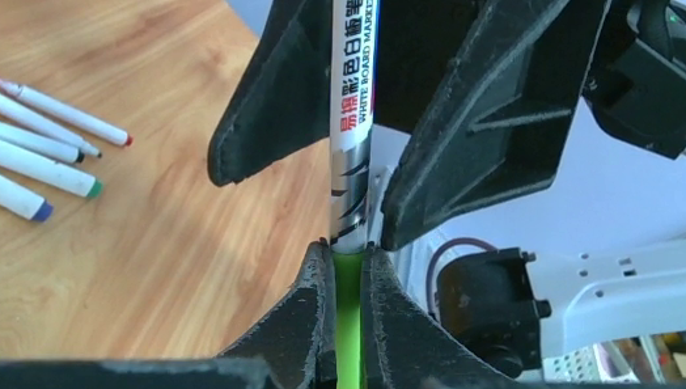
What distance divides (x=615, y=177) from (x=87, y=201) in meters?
0.592

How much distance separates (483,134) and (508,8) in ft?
0.109

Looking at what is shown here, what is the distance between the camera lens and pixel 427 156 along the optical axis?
0.421 ft

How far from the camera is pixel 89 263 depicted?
0.309 metres

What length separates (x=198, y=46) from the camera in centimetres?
50.7

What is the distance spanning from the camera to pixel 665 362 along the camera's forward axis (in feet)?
13.327

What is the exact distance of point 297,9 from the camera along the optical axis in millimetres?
157

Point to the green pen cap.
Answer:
(348, 324)

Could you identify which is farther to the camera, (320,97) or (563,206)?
(563,206)

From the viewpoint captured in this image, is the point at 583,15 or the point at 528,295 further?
the point at 528,295

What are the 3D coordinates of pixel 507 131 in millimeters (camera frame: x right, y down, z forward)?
(50, -19, 170)

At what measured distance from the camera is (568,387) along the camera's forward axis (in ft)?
0.111

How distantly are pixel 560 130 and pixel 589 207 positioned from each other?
58.5 cm

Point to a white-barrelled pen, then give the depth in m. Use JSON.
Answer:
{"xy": [358, 68], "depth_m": 0.124}

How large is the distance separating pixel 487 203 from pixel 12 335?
223mm

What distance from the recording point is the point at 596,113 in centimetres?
26.8

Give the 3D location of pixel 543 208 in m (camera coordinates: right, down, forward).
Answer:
(0.256, 0.018, 0.713)

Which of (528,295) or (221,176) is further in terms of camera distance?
(528,295)

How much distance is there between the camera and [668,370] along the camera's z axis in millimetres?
4000
